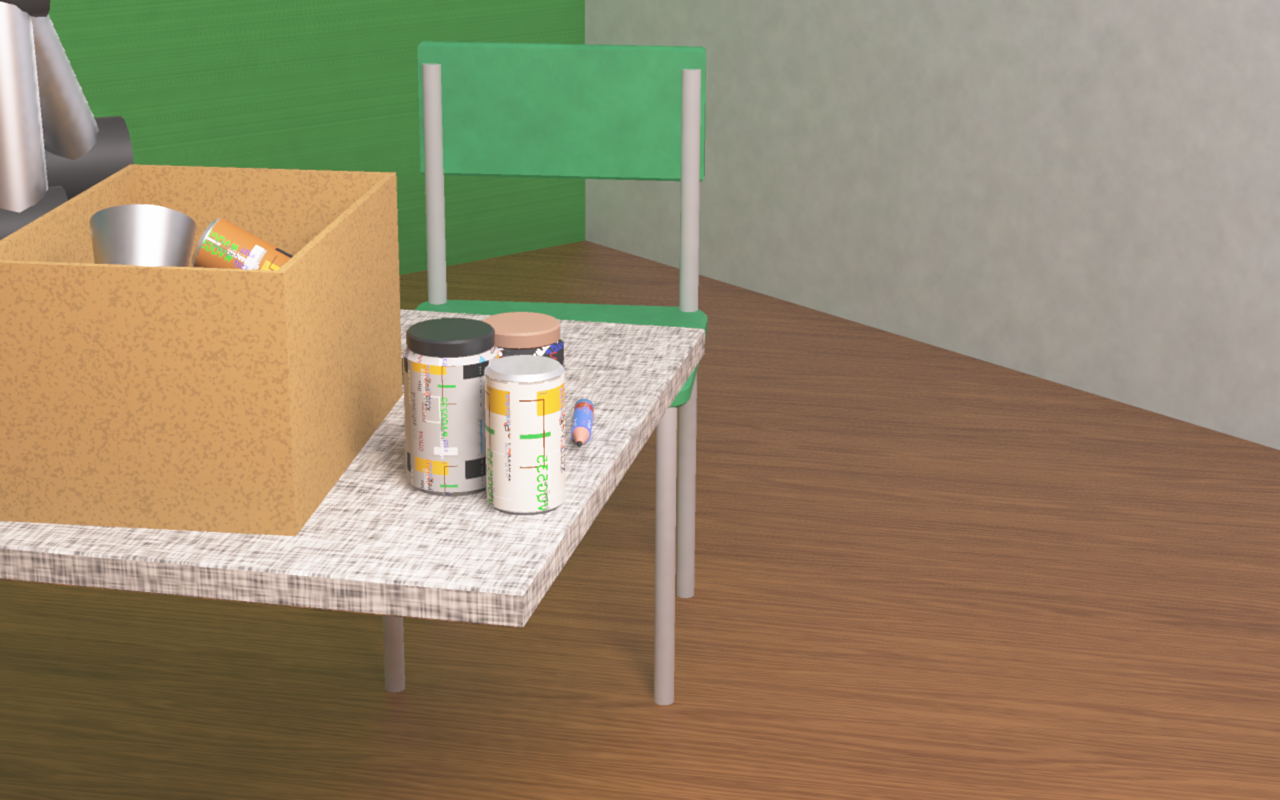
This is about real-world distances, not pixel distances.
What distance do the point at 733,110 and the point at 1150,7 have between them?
1.22 m

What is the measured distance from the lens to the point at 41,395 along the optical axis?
1759 mm

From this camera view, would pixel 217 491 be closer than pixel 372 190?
Yes

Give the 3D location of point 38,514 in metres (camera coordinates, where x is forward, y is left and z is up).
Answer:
(1.792, 0.494, -0.094)

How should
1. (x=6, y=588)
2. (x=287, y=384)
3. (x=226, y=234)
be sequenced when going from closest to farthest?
(x=287, y=384)
(x=226, y=234)
(x=6, y=588)

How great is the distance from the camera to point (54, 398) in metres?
1.76

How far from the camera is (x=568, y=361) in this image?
88.06 inches

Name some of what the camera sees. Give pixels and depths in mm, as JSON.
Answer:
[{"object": "jar", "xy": [447, 404], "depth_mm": 1827}, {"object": "can", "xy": [525, 434], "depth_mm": 1790}]

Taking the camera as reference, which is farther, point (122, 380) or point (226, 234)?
point (226, 234)

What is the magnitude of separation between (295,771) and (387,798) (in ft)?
0.48

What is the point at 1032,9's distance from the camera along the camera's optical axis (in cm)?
432.3

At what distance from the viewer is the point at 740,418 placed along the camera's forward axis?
4.23 metres

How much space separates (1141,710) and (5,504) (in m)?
1.76

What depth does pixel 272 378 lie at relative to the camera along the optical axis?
1729 mm

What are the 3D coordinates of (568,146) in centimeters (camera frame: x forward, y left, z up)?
(320.0, 10.5, 37.2)

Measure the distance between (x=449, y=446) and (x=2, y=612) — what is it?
1.71 metres

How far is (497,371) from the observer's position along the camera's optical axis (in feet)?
5.87

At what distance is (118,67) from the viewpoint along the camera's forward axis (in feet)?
15.31
